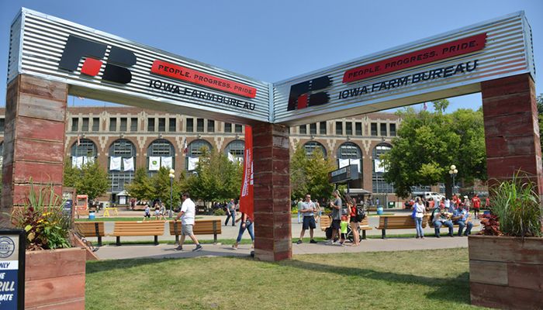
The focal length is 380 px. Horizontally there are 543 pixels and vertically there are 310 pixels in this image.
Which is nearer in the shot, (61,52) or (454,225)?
(61,52)

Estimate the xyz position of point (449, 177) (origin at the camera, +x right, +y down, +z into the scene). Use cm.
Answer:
(1951, 242, 4156)

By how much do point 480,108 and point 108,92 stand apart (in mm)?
50502

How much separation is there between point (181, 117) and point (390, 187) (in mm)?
35742

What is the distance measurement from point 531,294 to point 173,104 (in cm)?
709

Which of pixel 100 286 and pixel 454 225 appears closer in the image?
pixel 100 286

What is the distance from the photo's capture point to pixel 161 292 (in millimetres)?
6609

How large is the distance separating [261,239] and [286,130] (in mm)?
3026

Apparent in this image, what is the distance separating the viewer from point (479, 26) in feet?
22.0

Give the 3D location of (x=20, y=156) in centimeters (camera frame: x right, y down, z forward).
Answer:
(-383, 3, 579)

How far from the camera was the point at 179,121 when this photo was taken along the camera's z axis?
194ft

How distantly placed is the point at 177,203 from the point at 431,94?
127ft

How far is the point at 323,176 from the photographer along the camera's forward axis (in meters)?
44.9

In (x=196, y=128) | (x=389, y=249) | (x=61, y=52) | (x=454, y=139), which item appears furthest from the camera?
(x=196, y=128)

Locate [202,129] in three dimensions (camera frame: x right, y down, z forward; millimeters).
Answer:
(-10937, -4094, 59750)

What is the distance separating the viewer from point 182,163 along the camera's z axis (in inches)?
2317

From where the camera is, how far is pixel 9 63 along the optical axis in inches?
255

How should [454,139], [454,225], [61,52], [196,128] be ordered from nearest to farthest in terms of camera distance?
1. [61,52]
2. [454,225]
3. [454,139]
4. [196,128]

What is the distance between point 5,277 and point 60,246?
3.88 feet

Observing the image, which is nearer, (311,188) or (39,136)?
(39,136)

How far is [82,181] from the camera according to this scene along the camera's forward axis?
152 feet

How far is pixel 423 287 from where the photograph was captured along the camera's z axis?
263 inches

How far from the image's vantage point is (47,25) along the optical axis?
6.36 m
